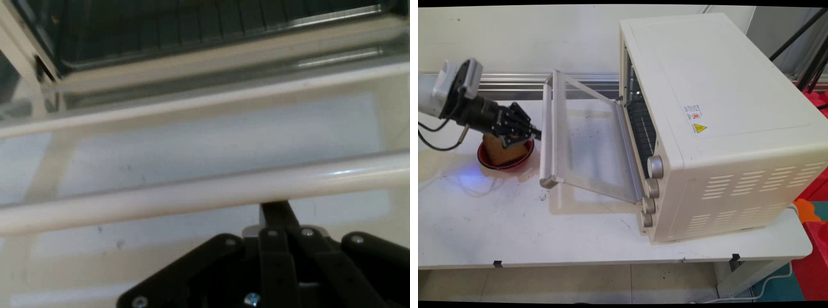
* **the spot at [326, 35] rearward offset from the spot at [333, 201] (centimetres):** 8.4
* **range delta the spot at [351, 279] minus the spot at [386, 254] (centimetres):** -2.2
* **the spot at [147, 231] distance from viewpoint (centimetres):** 36.9
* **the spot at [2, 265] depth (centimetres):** 37.6
